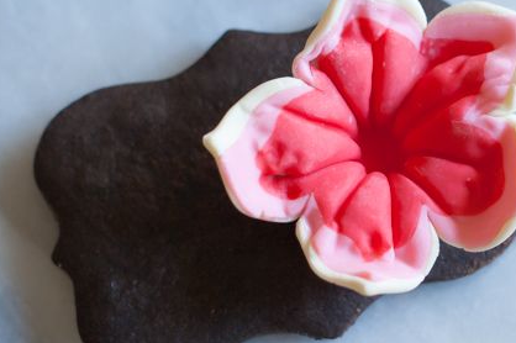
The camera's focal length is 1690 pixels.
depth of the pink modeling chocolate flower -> 0.367 m
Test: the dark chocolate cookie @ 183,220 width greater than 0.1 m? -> no
